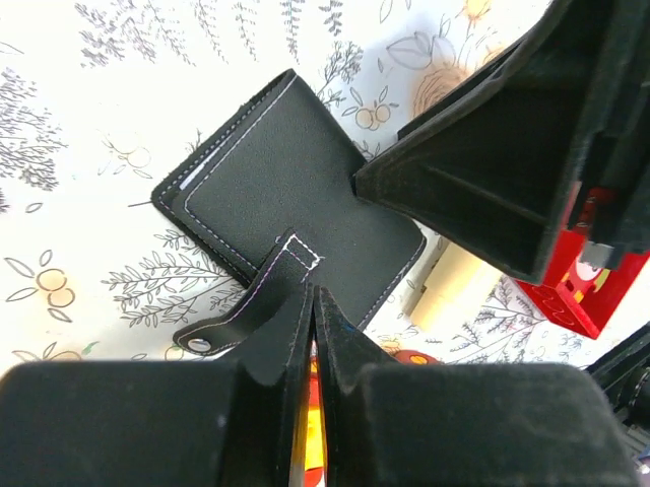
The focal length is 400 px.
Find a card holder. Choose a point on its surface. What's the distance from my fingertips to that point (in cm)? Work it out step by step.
Where the fingertips would meet: pixel (312, 295), depth ~ 14.9 cm
Card holder: pixel (274, 172), depth ~ 16.0 cm
Ahead = object depth - fingertip depth = 16.0 - 14.9 = 1.1 cm
Right of the fingertips ~ -1.5 cm
Down from the fingertips ~ -4.8 cm
Distance = sqrt(ahead**2 + right**2 + down**2) = sqrt(1.1**2 + (-1.5)**2 + (-4.8)**2) = 5.1 cm
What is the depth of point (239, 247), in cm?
15.8
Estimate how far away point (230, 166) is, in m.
0.152
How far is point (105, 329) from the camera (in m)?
0.165
